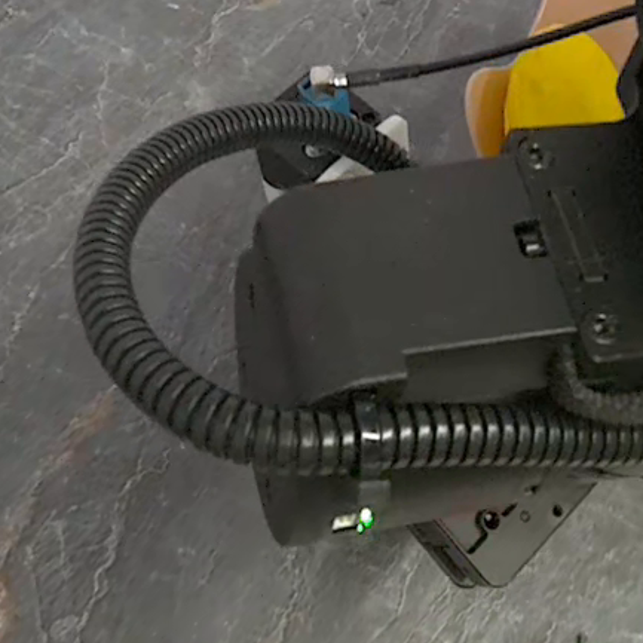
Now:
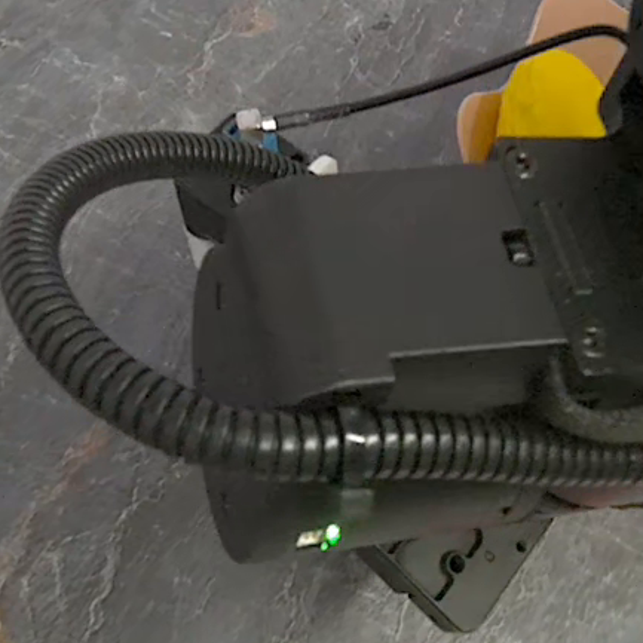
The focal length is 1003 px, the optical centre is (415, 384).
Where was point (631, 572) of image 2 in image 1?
[633, 550]
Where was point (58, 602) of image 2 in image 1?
[62, 570]
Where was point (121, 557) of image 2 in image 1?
[125, 527]
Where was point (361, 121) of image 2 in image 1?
[368, 96]
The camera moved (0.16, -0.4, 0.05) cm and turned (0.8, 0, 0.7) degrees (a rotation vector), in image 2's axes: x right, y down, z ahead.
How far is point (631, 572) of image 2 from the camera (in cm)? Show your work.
Same point in image 1: (633, 550)
Lens distortion: small, but non-square pixels can throw off triangulation
Depth by eye ≈ 41.1 cm
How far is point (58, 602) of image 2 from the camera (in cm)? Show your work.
Same point in image 1: (62, 570)
Lens distortion: small, but non-square pixels can throw off triangulation
Depth by eye ≈ 37.4 cm
